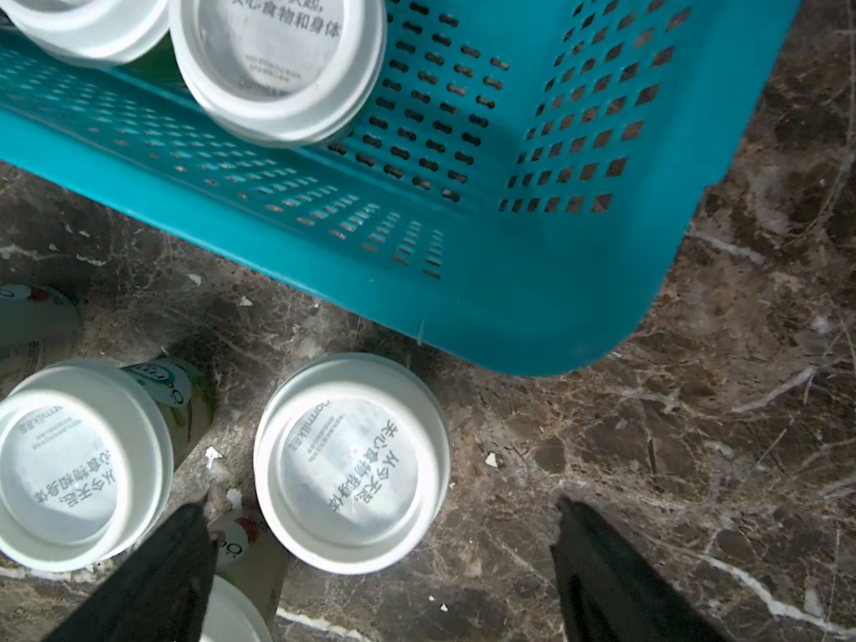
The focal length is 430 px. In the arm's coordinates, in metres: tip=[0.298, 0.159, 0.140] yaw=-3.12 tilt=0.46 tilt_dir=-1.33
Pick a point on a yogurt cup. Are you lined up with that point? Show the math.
Yogurt cup: pixel (352, 434)
Going straight down, the gripper lands at: (396, 428)
Error right in the picture: about -0.017 m
Error up in the picture: about -0.006 m
Picture right, in the arm's axes = (cos(yaw), sin(yaw)) = (cos(-3.12), sin(-3.12)) = (-1.000, -0.022)
Picture up, in the arm's axes = (-sin(yaw), cos(yaw)) = (0.022, -1.000)
Move = error right * picture right + error up * picture up = -0.017 * (-1.000, -0.022) + (-0.006) * (0.022, -1.000) = (0.017, 0.006) m
Goal = tip + move = (0.298, 0.159) + (0.017, 0.006) = (0.315, 0.165) m
Length of the move = sqrt(0.017^2 + 0.006^2) = 0.018 m
Lined up (within 0.02 m)? 0.018 < 0.02, so yes
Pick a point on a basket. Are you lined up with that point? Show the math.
Basket: pixel (591, 6)
Going straight down, the gripper lands at: (396, 428)
Error right in the picture: about 0.076 m
Error up in the picture: about 0.151 m
Picture right, in the arm's axes = (cos(yaw), sin(yaw)) = (cos(-3.12), sin(-3.12)) = (-1.000, -0.022)
Picture up, in the arm's axes = (-sin(yaw), cos(yaw)) = (0.022, -1.000)
Move = error right * picture right + error up * picture up = 0.076 * (-1.000, -0.022) + 0.151 * (0.022, -1.000) = (-0.073, -0.153) m
Goal = tip + move = (0.298, 0.159) + (-0.073, -0.153) = (0.225, 0.006) m
Length of the move = sqrt((-0.073)^2 + (-0.153)^2) = 0.170 m
Lined up (within 0.02 m)? 0.170 >= 0.02, so no
